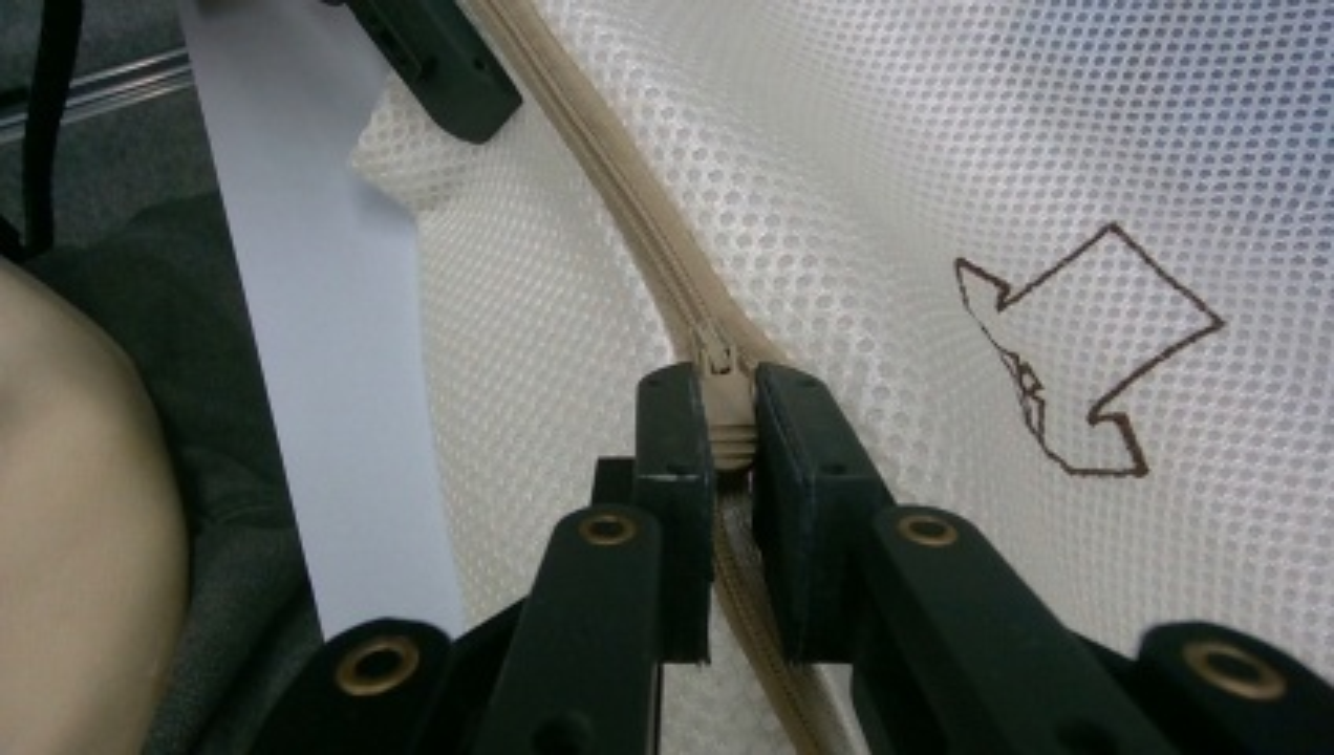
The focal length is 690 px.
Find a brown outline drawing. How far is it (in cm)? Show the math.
Pixel: (1002, 294)
Endpoints: (1016, 384), (1192, 294)
Span in the image = √((1192 - 1016)² + (384 - 294)²) = 198 px
True span ≈ 4.7 cm
Depth = focal length × true span / span in the image = 690 × 4.7 / 198 = 16.4 cm
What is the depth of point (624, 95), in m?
0.132
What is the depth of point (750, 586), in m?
0.097
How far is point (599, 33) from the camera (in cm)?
13.9
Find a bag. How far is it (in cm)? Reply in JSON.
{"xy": [1090, 146], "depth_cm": 18.3}
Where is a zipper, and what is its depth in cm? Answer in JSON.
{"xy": [718, 338], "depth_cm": 11.1}
